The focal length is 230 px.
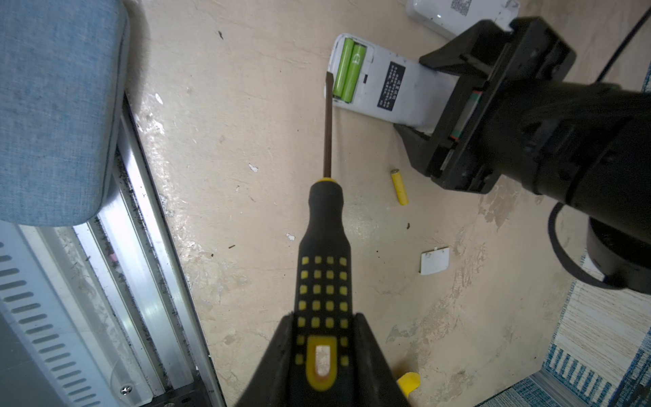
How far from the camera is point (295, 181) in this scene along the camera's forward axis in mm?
234

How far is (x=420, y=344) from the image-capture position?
0.390 m

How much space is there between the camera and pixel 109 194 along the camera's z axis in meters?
0.189

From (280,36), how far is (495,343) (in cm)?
63.1

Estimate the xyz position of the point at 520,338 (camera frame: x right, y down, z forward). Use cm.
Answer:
(43.6, 28.5, 50.3)

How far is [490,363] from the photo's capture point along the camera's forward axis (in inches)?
19.48

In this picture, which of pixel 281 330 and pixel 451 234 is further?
pixel 451 234

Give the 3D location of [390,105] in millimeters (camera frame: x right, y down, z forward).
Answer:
(66, -86, 222)

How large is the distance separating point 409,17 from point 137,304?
37.0 cm

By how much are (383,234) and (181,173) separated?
9.01 inches

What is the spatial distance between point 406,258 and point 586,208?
21.7 centimetres

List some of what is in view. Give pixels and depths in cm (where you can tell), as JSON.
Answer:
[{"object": "screwdriver", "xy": [326, 226]}, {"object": "remote", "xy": [387, 84], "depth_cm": 21.4}]

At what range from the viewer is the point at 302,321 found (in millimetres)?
74

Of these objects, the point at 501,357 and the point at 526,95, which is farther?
the point at 501,357

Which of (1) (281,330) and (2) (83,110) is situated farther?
(2) (83,110)

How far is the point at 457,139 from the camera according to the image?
0.165m

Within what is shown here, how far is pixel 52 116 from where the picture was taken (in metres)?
0.137

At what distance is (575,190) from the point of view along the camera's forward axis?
4.41 inches
